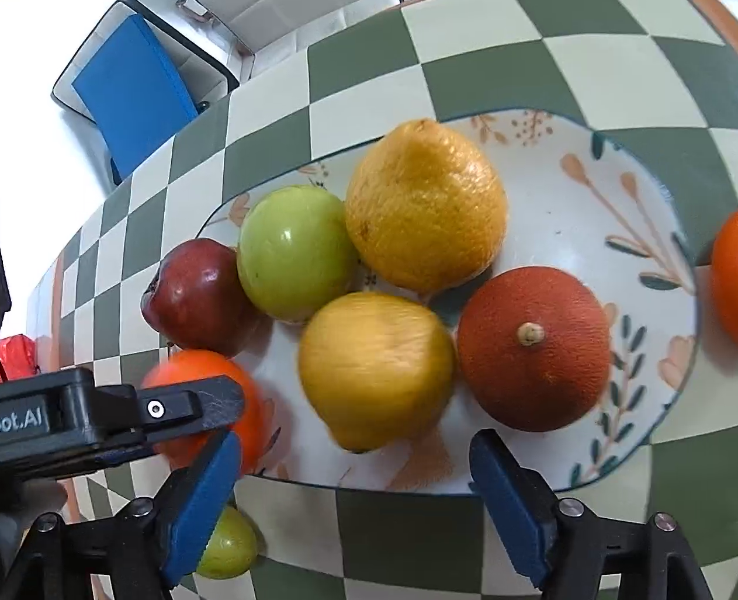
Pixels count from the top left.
Question: Guess how far the yellow-green orange at 377,370 is from the lens.
Answer: ~106 mm

Question: Depth of the green fruit at 227,549 from the viewer?
Answer: ~157 mm

Question: What is the distance between the camera and the reddish-brown orange at 533,350?
Answer: ~88 mm

Question: Tell me the distance from the camera to point 387,547.
Answer: ~153 mm

Question: Is distance camera to the lemon at 423,203 smaller than 200 mm? Answer yes or no.
Answer: yes

Question: Verify: the green apple at 295,253 has smaller depth from the camera than the blue-seated chair at 134,93. Answer yes or no.
Answer: yes

